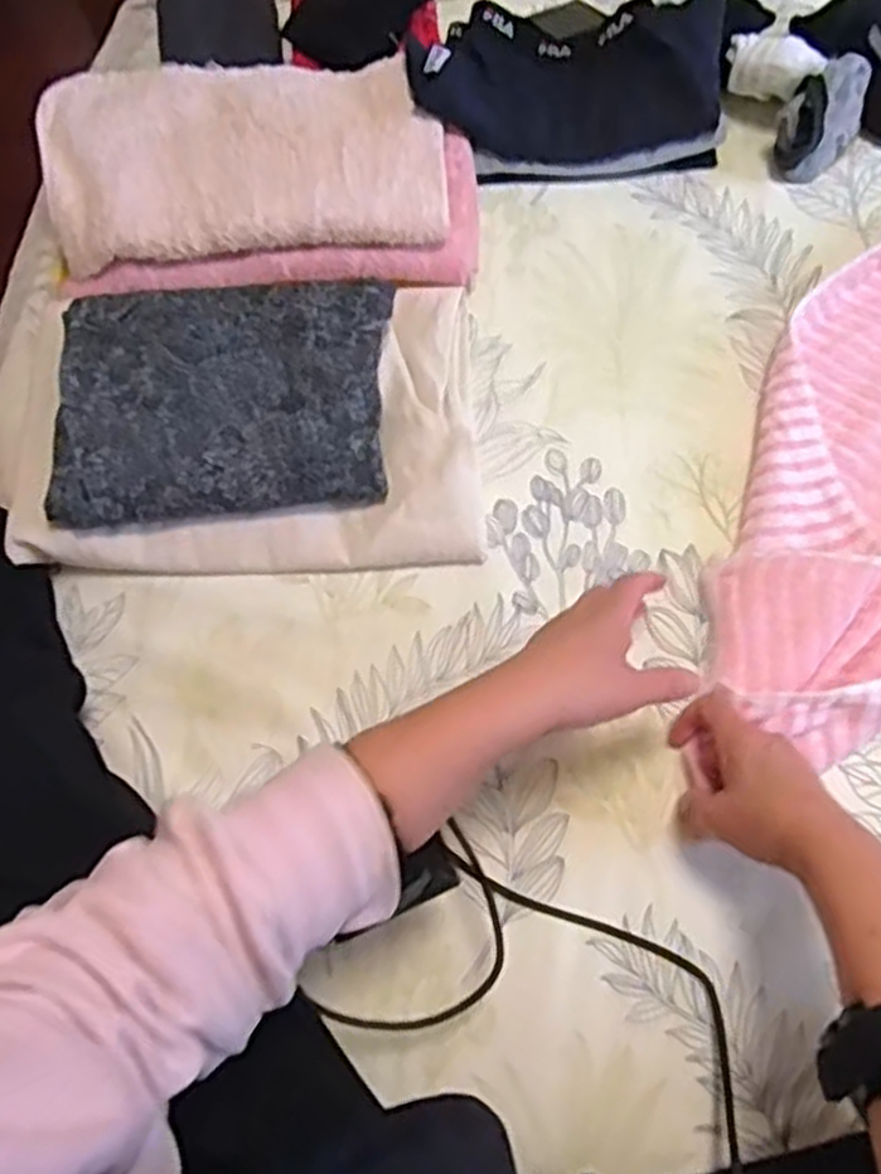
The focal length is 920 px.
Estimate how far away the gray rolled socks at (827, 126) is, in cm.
74.5
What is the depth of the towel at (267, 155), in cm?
74.8
